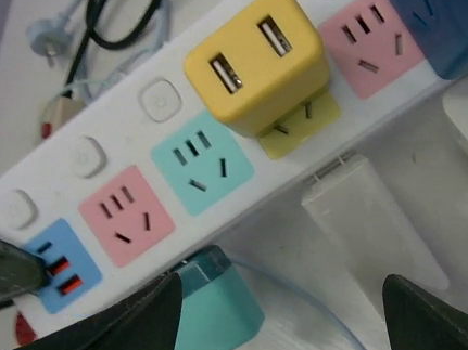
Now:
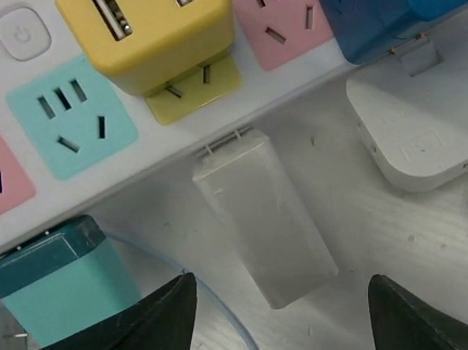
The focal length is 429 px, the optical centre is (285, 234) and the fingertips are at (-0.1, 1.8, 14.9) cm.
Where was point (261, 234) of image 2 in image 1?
[367, 250]
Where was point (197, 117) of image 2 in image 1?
[303, 149]
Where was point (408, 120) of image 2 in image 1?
out of view
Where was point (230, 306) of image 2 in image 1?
[346, 322]
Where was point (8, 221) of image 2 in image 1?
[155, 253]
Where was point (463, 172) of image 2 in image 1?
out of view
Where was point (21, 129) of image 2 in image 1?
[161, 177]
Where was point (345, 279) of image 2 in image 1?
[458, 292]
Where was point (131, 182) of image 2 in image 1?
[250, 213]
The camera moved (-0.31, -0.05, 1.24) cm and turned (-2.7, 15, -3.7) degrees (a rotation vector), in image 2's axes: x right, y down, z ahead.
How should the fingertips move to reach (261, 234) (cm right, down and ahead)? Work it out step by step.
Match in image 1: (367, 250)
Lens distortion: small
Corrected for the turn = (367, 250) rotated by (2.7, -15, 3.7) degrees = (253, 231)
Parallax in x = 253 - 261 = -8 px, too small to triangulate
Estimated depth ≈ 15.0 cm
Right of the camera = (x - centre x) × depth / focal length = (261 - 285) × 15.0 / 429 = -0.8 cm
Down from the camera = (y - centre y) × depth / focal length = (234 - 234) × 15.0 / 429 = 0.0 cm
Offset = (right, down, depth) - fingertips = (-0.8, 0.0, 15.0) - (-0.1, 1.8, 14.9) = (-0.7, -1.8, 0.1) cm
Between the fingers? maybe
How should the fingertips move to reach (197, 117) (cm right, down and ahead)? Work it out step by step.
Match in image 1: (303, 149)
Lens distortion: small
Corrected for the turn = (303, 149) rotated by (2.7, -15, 3.7) degrees = (195, 123)
Parallax in y = 123 - 117 = 6 px, too small to triangulate
Estimated depth ≈ 14.7 cm
Right of the camera = (x - centre x) × depth / focal length = (197 - 285) × 14.7 / 429 = -3.0 cm
Down from the camera = (y - centre y) × depth / focal length = (117 - 234) × 14.7 / 429 = -4.0 cm
Offset = (right, down, depth) - fingertips = (-3.0, -4.0, 14.7) - (-0.1, 1.8, 14.9) = (-2.9, -5.8, -0.2) cm
Between the fingers? no
